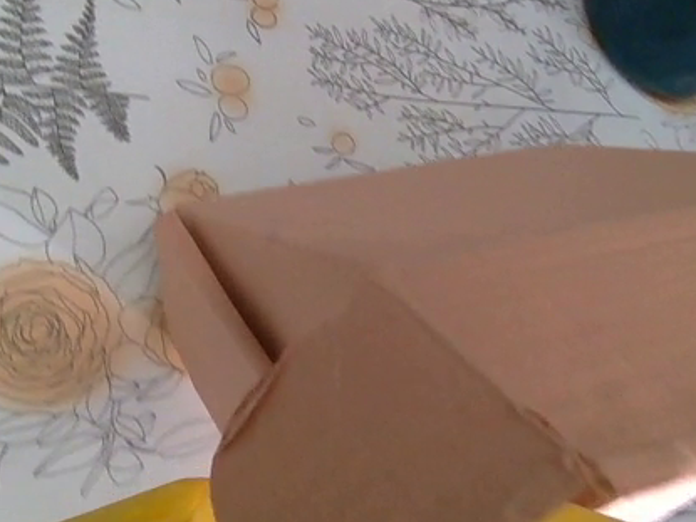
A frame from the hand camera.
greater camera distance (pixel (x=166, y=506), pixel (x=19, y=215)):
Pixel (x=19, y=215).
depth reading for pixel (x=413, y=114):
0.242 m.
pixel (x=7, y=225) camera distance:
0.173 m.
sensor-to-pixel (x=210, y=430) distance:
0.180 m.
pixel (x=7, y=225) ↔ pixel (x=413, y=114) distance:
0.142 m.
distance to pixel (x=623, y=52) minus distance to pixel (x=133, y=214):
0.102 m.
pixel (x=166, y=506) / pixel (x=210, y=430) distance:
0.103 m.
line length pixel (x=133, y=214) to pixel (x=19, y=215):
0.031 m.
